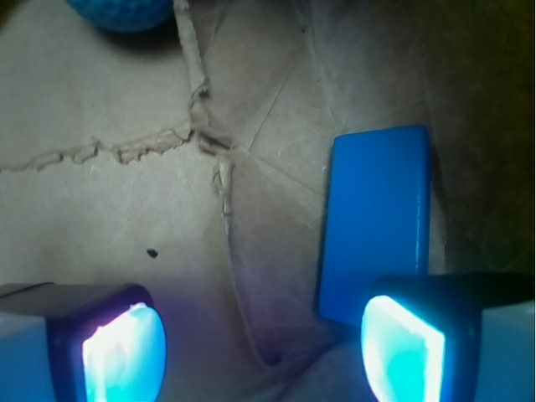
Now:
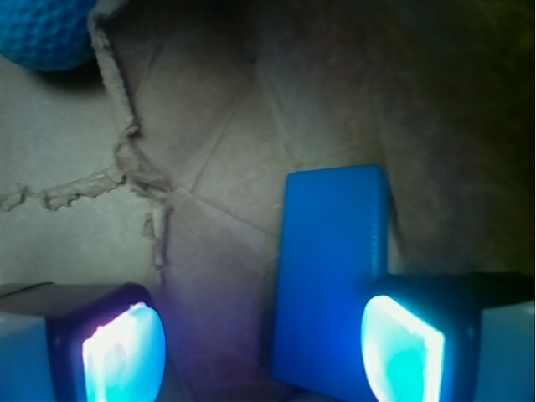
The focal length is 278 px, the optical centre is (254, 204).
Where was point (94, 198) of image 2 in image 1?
[161, 153]
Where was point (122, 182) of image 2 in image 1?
[188, 139]
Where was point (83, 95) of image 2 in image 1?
[149, 57]
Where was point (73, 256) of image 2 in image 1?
[143, 206]
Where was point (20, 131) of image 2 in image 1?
[91, 89]
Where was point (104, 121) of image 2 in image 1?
[169, 82]
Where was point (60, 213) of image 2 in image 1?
[131, 167]
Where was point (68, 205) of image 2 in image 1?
[138, 159]
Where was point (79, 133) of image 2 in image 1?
[147, 93]
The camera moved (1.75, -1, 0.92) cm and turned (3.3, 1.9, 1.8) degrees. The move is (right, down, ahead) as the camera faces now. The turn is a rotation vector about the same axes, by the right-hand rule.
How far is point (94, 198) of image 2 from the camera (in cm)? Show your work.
In image 1: (161, 153)
Lens distortion: small
Corrected for the turn = (161, 153) rotated by (-3.3, -1.9, -1.8) degrees = (150, 172)
Disparity in x = 150 - 94 = 56 px
Pixels from centre = 150 - 254 = -104 px
Depth = (focal length * move right - pixels from centre * move ahead) / disparity = (278 * 1.75 - (-104) * 0.92) / 56 = (486.5 - (-95.68)) / 56 = 582.18 / 56 = 10.4 cm
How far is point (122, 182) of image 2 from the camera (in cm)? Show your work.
In image 1: (188, 139)
Lens distortion: small
Corrected for the turn = (188, 139) rotated by (-3.3, -1.9, -1.8) degrees = (177, 157)
Disparity in x = 177 - 122 = 55 px
Pixels from centre = 177 - 254 = -77 px
Depth = (focal length * move right - pixels from centre * move ahead) / disparity = (278 * 1.75 - (-77) * 0.92) / 55 = (486.5 - (-70.84)) / 55 = 557.34 / 55 = 10.1 cm
